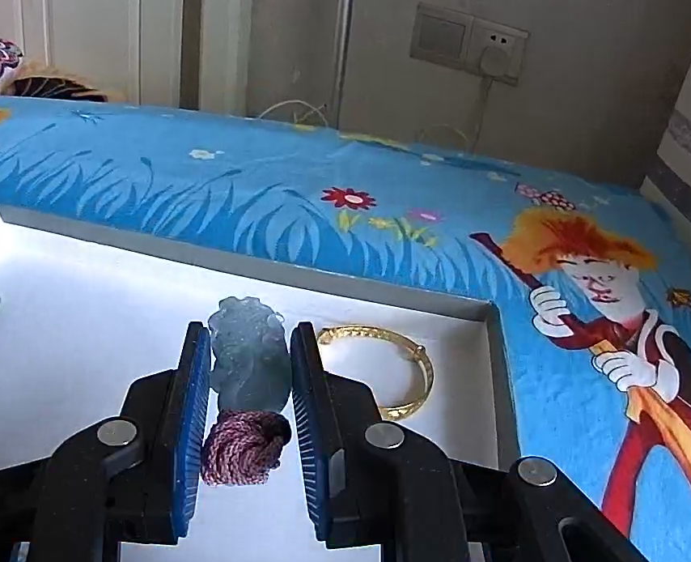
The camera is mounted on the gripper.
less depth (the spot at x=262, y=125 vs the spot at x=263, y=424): spot at x=263, y=424
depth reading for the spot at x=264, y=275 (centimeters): 26
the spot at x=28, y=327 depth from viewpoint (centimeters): 22
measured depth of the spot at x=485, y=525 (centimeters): 7
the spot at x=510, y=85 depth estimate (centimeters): 71
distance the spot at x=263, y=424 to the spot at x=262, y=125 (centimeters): 39
